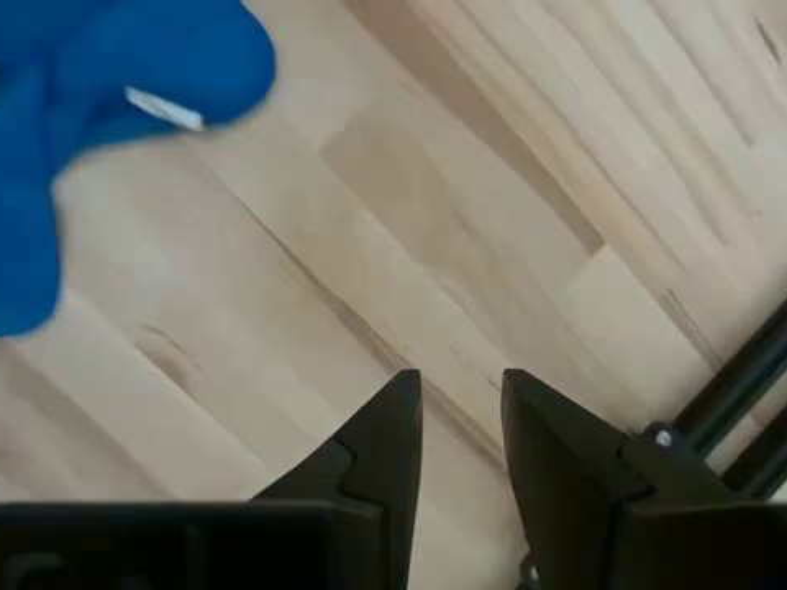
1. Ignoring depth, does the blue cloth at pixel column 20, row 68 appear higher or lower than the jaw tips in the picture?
In the picture, the blue cloth at pixel column 20, row 68 appears higher than the jaw tips.
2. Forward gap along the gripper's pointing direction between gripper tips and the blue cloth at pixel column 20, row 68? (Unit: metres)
The blue cloth at pixel column 20, row 68 is 0.168 metres ahead.
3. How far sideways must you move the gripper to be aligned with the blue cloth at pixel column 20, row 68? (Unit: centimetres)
Estimate: 19.5 centimetres to the left.
